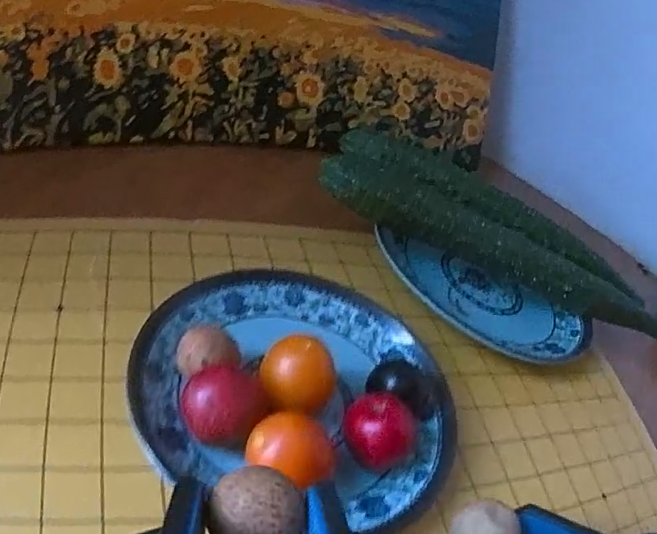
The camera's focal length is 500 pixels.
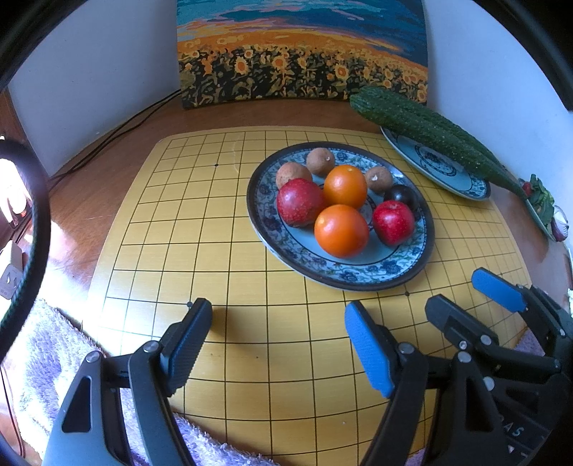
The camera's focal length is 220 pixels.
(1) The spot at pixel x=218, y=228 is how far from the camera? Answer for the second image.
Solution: 0.154m.
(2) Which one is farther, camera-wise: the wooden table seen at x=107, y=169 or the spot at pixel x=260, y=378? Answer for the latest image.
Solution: The wooden table seen at x=107, y=169.
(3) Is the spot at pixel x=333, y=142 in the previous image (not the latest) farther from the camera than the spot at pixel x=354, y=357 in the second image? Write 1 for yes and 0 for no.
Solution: 1
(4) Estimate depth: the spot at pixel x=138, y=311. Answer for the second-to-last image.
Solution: 0.232m.
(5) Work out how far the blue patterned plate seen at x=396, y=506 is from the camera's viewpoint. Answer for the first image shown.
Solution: 0.179m.
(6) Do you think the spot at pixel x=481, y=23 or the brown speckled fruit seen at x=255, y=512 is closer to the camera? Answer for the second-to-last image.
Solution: The brown speckled fruit seen at x=255, y=512.
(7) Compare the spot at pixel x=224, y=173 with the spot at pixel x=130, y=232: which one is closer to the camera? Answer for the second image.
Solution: The spot at pixel x=130, y=232.
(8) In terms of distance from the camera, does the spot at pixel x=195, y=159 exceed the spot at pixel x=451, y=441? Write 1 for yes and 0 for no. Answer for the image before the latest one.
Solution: 1
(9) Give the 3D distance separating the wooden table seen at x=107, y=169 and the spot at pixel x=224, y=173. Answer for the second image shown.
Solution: 0.180m.
